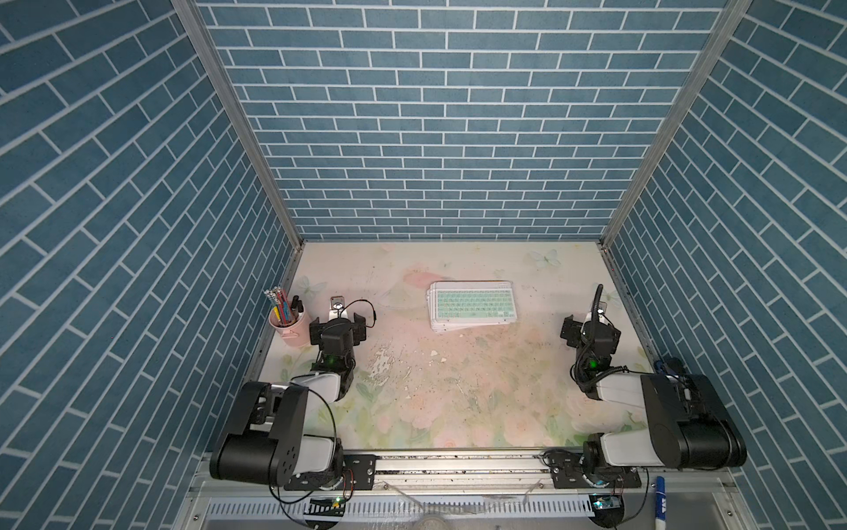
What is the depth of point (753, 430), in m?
0.696
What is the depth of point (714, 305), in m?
0.784
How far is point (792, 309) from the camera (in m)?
0.613
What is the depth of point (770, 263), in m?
0.652
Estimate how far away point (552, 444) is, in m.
0.798
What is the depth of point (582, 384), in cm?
69.9
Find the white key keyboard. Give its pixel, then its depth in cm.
(437, 327), 98.6 cm
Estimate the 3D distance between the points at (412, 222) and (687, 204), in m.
0.842
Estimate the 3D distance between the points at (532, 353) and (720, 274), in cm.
49.5
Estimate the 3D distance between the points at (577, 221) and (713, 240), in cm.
46.2
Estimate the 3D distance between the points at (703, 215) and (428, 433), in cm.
88.1
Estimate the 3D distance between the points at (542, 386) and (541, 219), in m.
0.600
